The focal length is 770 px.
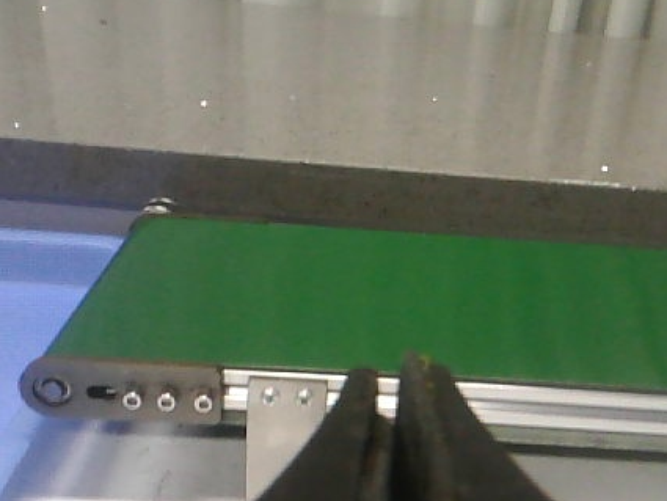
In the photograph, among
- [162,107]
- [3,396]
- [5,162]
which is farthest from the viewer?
[162,107]

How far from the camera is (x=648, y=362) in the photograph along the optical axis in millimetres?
342

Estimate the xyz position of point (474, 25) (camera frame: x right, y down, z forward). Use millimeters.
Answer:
(196, -311, 1056)

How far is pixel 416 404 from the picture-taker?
0.106m

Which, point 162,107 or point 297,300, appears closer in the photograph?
point 297,300

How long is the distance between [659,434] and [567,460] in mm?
65

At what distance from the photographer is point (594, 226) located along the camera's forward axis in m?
0.497

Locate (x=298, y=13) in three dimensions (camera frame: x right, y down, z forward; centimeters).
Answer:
(-4.5, -31.5, 103.1)

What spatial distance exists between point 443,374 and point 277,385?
0.219 meters

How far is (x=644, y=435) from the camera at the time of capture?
330 mm

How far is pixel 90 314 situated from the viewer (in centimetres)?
36.0

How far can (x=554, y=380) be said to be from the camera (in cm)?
32.6

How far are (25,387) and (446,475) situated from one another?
28.3 cm

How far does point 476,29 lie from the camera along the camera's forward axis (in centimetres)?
102.9

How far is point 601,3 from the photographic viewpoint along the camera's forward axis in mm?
1058

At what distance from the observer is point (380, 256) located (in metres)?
0.428

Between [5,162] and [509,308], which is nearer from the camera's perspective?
[509,308]

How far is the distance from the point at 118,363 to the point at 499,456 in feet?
0.853

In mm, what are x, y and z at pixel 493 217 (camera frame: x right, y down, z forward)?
(105, -22, 499)

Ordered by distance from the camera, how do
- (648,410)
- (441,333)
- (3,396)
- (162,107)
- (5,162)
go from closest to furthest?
(648,410), (441,333), (3,396), (5,162), (162,107)

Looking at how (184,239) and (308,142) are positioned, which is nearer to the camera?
(184,239)

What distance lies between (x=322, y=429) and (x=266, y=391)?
230mm

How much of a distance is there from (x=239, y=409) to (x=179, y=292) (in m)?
0.075
